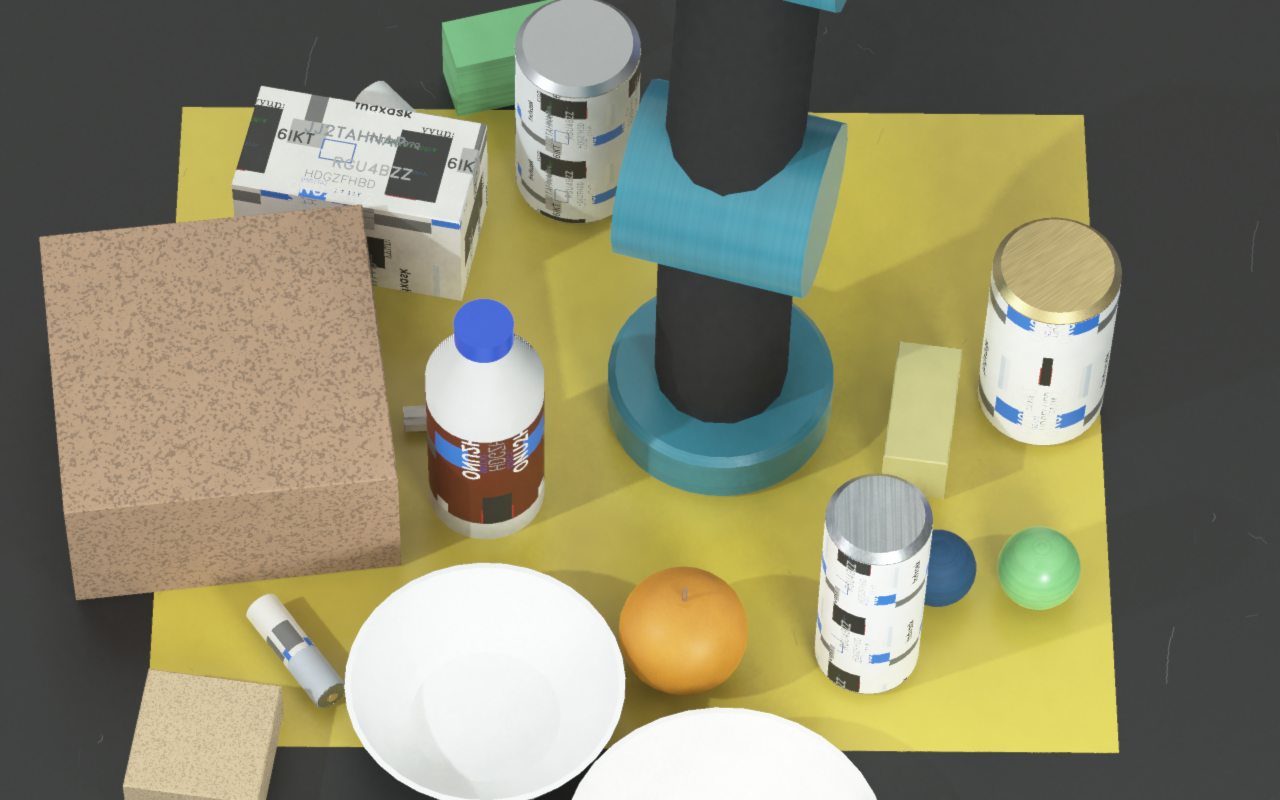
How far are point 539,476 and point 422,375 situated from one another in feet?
0.359

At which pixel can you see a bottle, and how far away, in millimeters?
[485, 425], 2703 millimeters

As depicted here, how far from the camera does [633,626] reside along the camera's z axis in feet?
8.886

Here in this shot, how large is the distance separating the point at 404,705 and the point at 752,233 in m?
0.309

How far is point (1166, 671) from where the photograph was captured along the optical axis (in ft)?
9.040

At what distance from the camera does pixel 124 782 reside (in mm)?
2678

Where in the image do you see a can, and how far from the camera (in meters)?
(1048, 331), 2.736 meters

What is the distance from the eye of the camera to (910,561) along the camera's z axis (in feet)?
8.666

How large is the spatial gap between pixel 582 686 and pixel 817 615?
0.124 metres

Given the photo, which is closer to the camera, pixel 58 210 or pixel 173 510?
pixel 173 510

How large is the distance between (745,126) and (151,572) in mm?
405

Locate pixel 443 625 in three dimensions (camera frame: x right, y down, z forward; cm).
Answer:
(-10.0, 11.5, 274.6)

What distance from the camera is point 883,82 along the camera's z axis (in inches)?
116.50

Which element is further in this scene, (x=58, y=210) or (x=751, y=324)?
(x=58, y=210)

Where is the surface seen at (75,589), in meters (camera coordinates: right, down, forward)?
(-0.289, 0.097, 2.759)

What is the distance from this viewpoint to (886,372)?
2.853 meters

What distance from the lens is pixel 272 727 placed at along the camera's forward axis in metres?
2.697

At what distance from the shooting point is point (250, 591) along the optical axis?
2773 millimetres
